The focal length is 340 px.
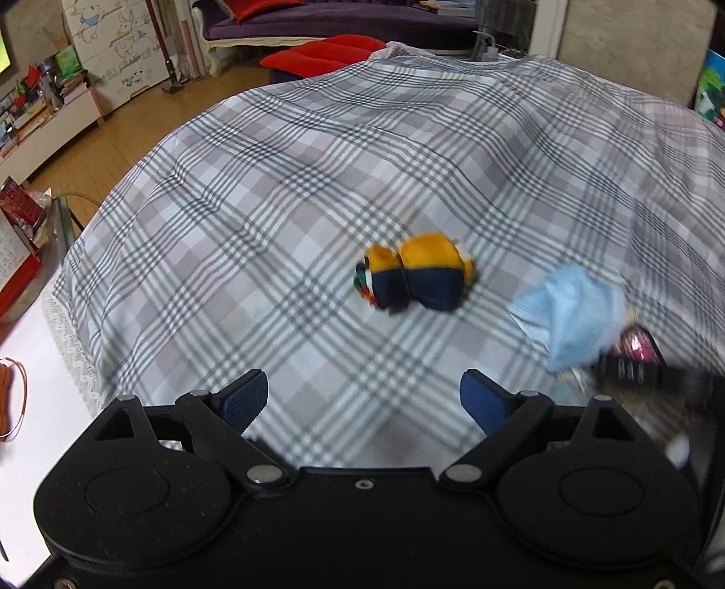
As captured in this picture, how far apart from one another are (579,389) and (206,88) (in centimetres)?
214.2

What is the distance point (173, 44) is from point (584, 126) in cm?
238.3

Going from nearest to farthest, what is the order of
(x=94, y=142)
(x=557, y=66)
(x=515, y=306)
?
(x=515, y=306) → (x=557, y=66) → (x=94, y=142)

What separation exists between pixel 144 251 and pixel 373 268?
26.3 cm

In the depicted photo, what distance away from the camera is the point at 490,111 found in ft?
1.193

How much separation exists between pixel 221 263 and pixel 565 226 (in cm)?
35.3

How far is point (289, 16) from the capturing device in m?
1.095

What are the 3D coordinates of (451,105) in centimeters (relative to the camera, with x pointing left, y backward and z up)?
(-10.8, -36.9, 23.9)

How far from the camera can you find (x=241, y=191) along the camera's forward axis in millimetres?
337

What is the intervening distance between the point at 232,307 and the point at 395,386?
15.3 cm

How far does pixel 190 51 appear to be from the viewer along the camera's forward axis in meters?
1.491

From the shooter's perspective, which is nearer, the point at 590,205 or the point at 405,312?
the point at 405,312

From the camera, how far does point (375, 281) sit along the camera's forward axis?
254mm

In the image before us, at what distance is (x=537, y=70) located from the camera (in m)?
0.472

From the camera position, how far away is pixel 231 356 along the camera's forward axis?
26.2 cm

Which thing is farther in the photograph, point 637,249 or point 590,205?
point 590,205

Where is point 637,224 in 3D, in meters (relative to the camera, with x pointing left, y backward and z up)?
(-0.335, -0.311, 0.087)

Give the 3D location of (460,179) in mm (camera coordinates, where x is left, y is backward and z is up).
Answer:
(-97, -324, 120)

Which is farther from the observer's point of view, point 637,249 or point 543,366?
point 637,249

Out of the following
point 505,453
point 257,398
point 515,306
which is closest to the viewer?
point 505,453

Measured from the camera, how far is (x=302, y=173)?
338 mm

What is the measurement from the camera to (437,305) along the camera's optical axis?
269 millimetres

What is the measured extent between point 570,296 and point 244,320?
10.52 inches
